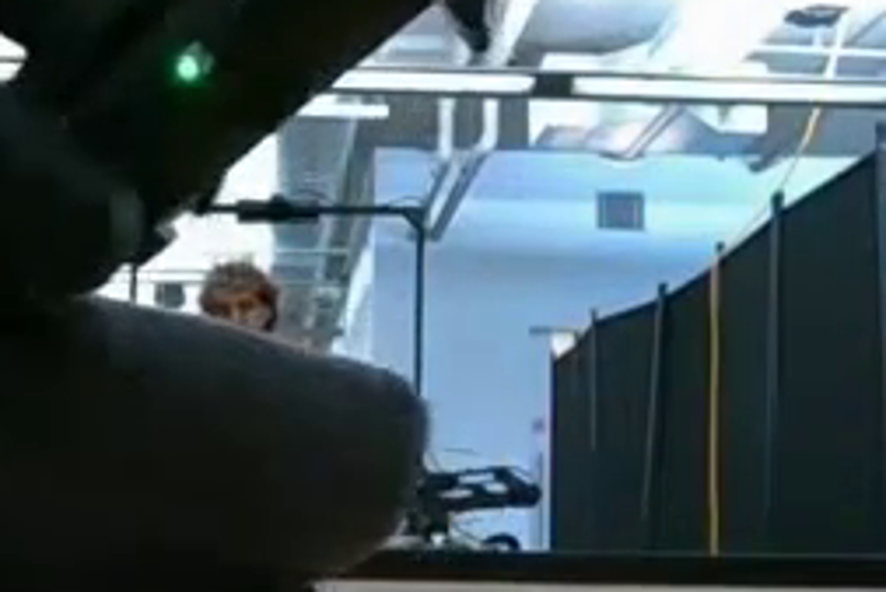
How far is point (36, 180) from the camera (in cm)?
26.5
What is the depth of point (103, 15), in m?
0.318
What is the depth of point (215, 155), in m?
0.337
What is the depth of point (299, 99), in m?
0.337
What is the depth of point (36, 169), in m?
0.266
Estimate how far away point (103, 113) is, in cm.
32.5
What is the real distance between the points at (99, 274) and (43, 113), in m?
0.047
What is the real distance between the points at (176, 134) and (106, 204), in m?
0.054
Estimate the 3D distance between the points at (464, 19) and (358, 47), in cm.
3.1
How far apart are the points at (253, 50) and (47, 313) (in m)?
0.100
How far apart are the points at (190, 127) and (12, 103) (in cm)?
7.1
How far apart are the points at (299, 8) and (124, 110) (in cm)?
5.6
